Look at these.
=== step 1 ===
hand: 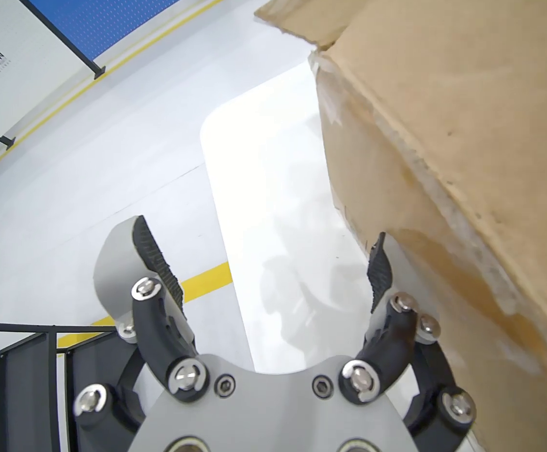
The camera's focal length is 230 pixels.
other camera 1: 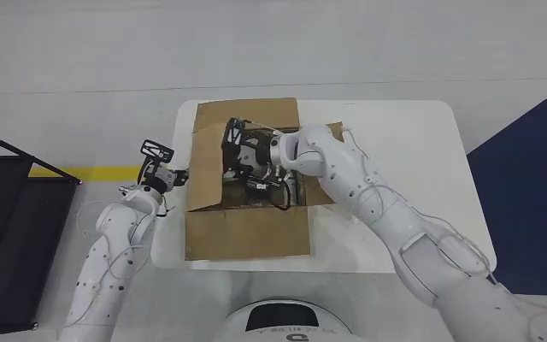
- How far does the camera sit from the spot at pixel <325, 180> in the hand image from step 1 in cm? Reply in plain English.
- About 26 cm from the camera.
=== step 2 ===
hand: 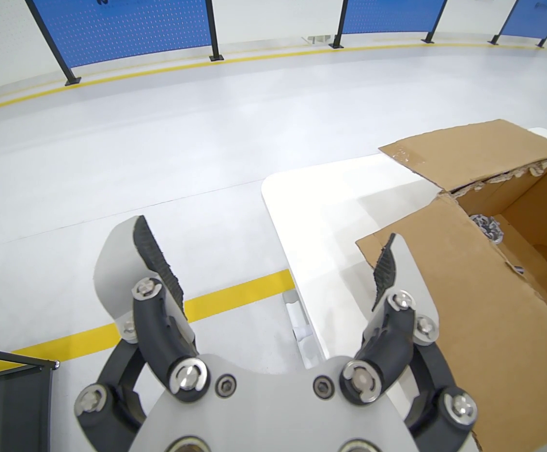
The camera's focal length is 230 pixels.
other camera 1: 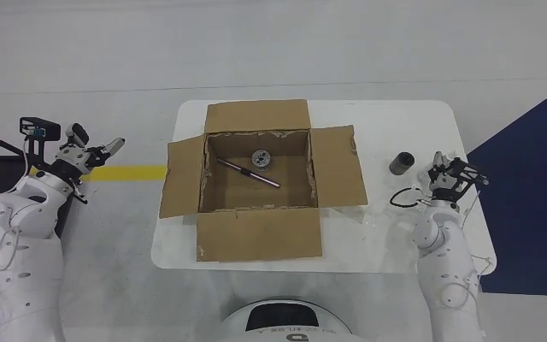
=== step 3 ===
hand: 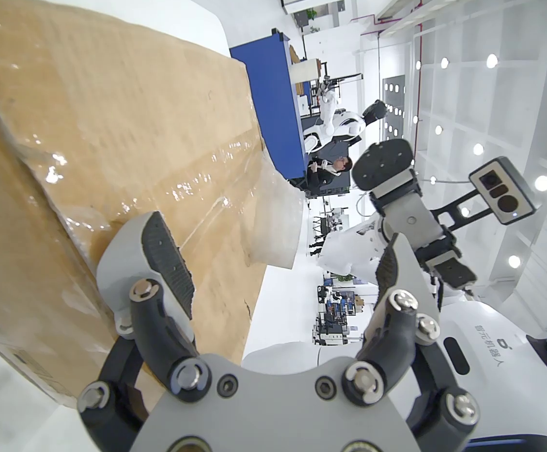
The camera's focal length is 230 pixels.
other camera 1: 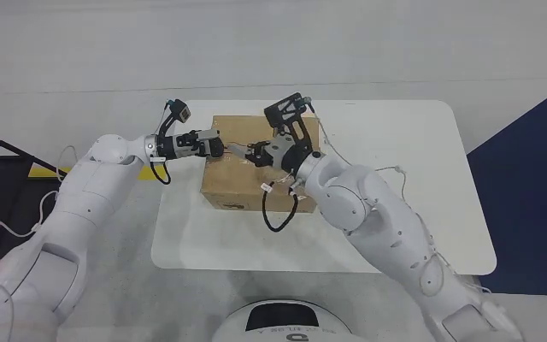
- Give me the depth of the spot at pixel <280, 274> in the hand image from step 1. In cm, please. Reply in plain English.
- Looks like 23 cm.
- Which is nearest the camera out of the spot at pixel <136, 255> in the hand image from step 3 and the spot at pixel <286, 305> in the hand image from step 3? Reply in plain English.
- The spot at pixel <136, 255> in the hand image from step 3 is the nearer one.
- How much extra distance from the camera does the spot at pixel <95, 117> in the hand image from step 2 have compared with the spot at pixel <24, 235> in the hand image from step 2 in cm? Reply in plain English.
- Just about 60 cm.
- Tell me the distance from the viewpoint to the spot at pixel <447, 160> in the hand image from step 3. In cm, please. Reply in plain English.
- The depth is 556 cm.
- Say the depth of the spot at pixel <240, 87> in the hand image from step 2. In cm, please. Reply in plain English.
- I'd say 203 cm.
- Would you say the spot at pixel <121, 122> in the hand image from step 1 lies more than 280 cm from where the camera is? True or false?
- false
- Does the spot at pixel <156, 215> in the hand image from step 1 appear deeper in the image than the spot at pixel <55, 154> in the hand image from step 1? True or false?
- false
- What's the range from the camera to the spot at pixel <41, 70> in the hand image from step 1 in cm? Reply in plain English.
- 197 cm.
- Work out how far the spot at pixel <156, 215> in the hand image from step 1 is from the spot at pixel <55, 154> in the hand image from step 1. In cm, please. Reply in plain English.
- About 149 cm, straight-line.
